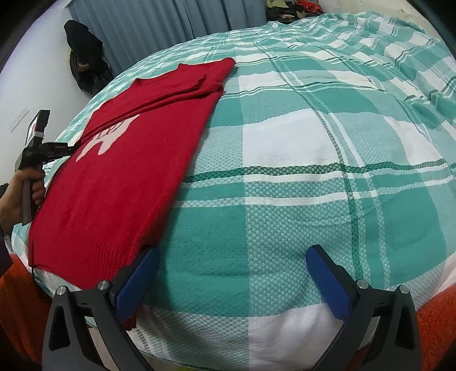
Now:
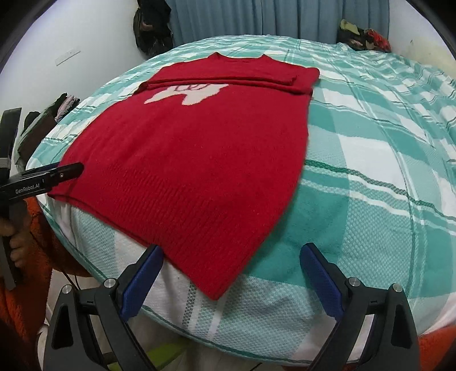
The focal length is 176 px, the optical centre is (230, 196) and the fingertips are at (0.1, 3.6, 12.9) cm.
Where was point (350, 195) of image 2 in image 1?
[246, 202]
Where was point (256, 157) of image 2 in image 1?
[144, 193]
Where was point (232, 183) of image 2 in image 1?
[125, 228]
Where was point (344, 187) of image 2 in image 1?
[237, 195]
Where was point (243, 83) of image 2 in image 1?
[152, 107]
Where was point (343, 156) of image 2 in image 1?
[241, 152]
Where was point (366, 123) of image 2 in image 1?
[284, 97]
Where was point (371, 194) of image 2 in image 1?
[280, 191]
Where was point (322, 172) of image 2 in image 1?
[210, 184]
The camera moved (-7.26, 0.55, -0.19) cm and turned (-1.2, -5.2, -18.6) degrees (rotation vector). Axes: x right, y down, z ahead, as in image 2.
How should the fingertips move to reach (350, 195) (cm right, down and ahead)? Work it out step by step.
Same point in image 1: (246, 202)
Lens distortion: too large to triangulate
Depth: about 11.2 cm
Right of the camera: about 9.2 cm
Down from the camera: about -0.1 cm
Offset = (right, down, depth) - fingertips = (9.2, -0.1, 11.2) - (0.1, 3.6, 12.9) = (9.1, -3.7, -1.7) cm
Between the fingers? no
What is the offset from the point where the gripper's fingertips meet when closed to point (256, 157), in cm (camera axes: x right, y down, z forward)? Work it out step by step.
Same point in image 1: (144, 193)
Lens distortion: too large to triangulate
Depth: about 13.5 cm
Right of the camera = (x - centre x) * depth / focal length = (256 - 230) * 13.5 / 176 = 2.0 cm
Down from the camera = (y - centre y) * depth / focal length = (157 - 196) * 13.5 / 176 = -3.0 cm
Offset = (right, down, depth) - fingertips = (2.0, -3.0, 13.5) - (0.1, 3.6, 12.9) = (1.9, -6.6, 0.6) cm
Between the fingers? no
